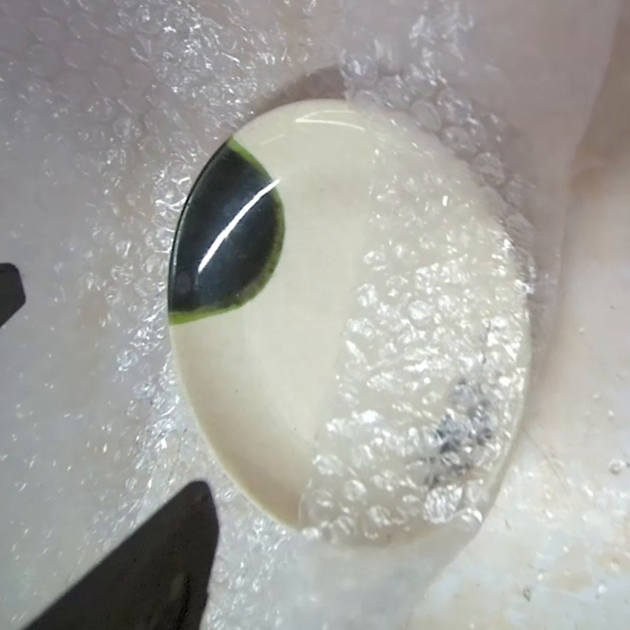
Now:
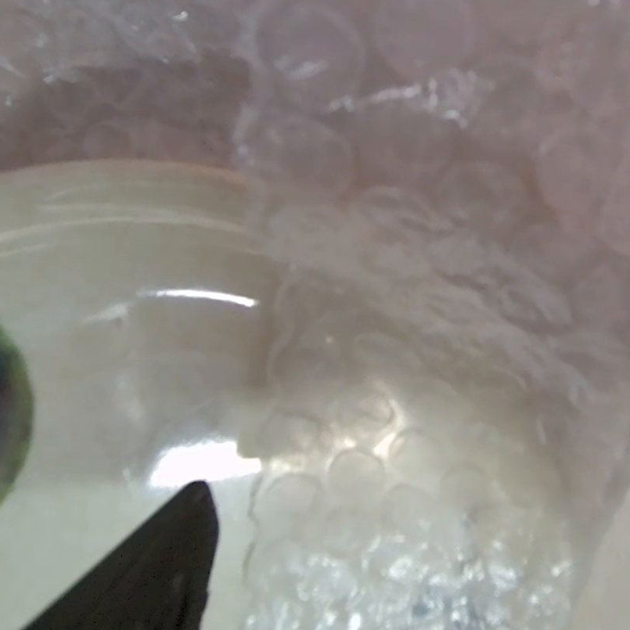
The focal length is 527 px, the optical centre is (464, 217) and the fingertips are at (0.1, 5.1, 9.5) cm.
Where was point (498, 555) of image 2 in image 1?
[492, 346]
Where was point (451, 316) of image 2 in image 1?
[458, 178]
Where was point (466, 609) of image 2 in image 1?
[475, 386]
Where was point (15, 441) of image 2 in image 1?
[275, 250]
